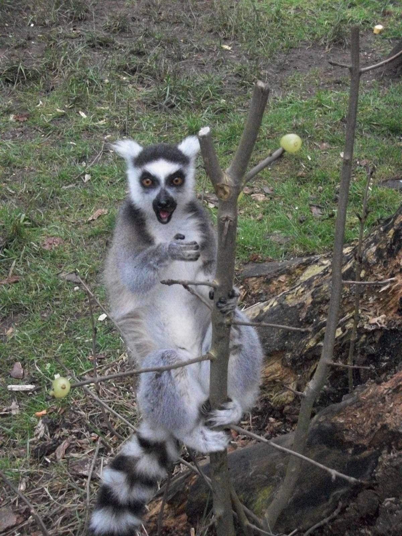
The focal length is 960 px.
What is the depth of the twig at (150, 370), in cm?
113.5
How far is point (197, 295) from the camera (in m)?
1.14
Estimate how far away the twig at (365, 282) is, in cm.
133.0
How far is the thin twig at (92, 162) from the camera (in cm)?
277.9
